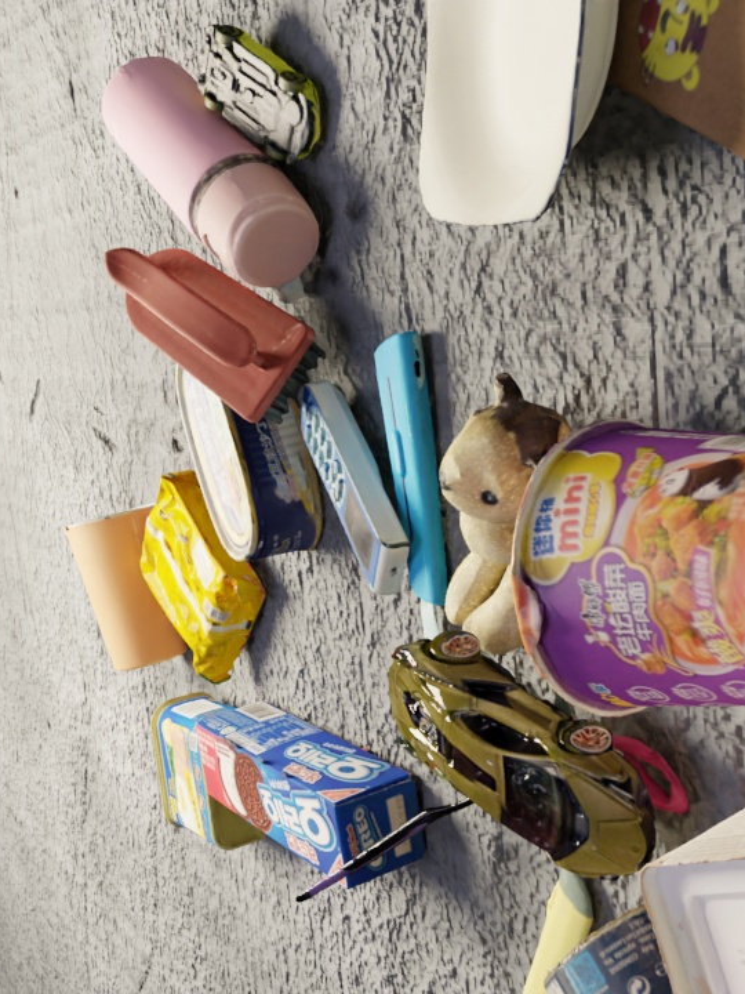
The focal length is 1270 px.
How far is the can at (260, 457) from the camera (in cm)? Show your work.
Opposite edges: (187, 371), (250, 560)
True size parallel to the image plane: about 12.6 cm
Size in pixels = sqrt((250 - 187)^2 + (560 - 371)^2) = 199 px
Distance from the camera = focal length * true size / size in pixels = 1270 * 12.6 / 199 = 80.4 cm
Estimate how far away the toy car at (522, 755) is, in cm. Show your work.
Opposite edges: (392, 654), (654, 848)
True size parallel to the image plane: about 14.6 cm
Size in pixels = sqrt((654 - 392)^2 + (848 - 654)^2) = 326 px
Distance from the camera = focal length * true size / size in pixels = 1270 * 14.6 / 326 = 56.9 cm
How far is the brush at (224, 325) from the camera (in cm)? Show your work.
Opposite edges: (118, 248), (289, 388)
True size parallel to the image plane: about 12.9 cm
Size in pixels = sqrt((289 - 118)^2 + (388 - 248)^2) = 221 px
Distance from the camera = focal length * true size / size in pixels = 1270 * 12.9 / 221 = 74.1 cm
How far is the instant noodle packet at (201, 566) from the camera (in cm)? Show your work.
Opposite edges: (159, 483), (246, 641)
True size parallel to the image plane: about 13.0 cm
Size in pixels = sqrt((246 - 159)^2 + (641 - 483)^2) = 180 px
Distance from the camera = focal length * true size / size in pixels = 1270 * 13.0 / 180 = 91.7 cm
